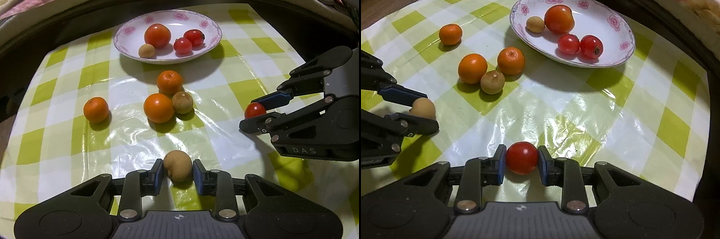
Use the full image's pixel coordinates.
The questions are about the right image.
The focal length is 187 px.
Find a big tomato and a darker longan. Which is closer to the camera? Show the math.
Big tomato: at (559, 18), depth ≈ 22.3 cm
Darker longan: at (492, 82), depth ≈ 18.6 cm
Comparison: 18.6 < 22.3
Answer: darker longan
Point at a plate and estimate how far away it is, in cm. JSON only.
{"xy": [629, 43], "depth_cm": 21.7}
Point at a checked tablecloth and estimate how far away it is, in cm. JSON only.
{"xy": [569, 103], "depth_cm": 19.8}
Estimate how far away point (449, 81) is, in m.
0.208
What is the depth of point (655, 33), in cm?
24.0
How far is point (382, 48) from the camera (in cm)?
23.2
